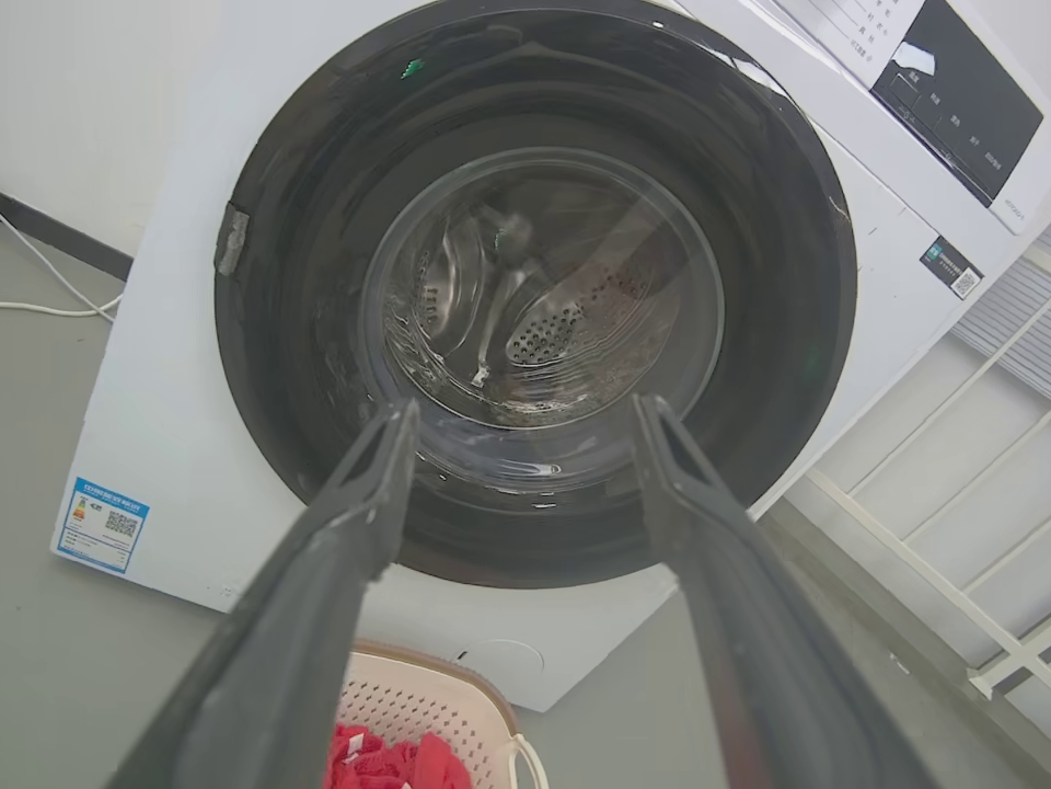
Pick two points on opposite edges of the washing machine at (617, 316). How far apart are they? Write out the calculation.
Physical span ≈ 61.3 cm
Endpoints: (166, 174), (873, 397)
Span in pixels = √((873 − 166)² + (397 − 174)²) = 741 px
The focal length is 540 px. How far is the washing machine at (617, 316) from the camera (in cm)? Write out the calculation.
Depth = focal length × physical span ÷ span in pixels = 540 × 61.3 ÷ 741 = 44.7 cm
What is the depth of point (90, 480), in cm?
49.1
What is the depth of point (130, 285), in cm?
40.9
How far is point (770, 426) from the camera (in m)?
0.461
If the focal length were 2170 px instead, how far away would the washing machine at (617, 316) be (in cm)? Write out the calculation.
Depth = focal length × physical span ÷ span in pixels = 2170 × 61.3 ÷ 741 = 179.5 cm
